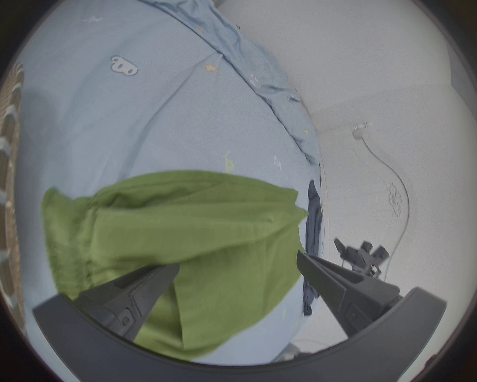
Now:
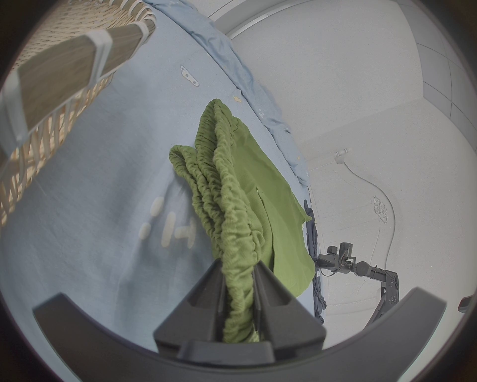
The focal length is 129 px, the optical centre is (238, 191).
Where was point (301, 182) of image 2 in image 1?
[309, 159]
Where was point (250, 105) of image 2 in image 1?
[237, 72]
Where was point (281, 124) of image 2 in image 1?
[283, 92]
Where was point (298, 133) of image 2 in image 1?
[313, 100]
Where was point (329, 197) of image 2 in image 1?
[341, 176]
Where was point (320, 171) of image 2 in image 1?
[334, 145]
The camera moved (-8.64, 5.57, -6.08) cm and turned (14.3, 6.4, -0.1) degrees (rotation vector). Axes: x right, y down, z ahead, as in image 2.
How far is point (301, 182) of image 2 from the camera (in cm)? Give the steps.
In image 1: (309, 159)
Lens distortion: too large to triangulate
Depth by eye ≈ 81.9 cm
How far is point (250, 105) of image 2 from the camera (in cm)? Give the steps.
In image 1: (237, 72)
Lens distortion: too large to triangulate
Depth by eye ≈ 44.6 cm
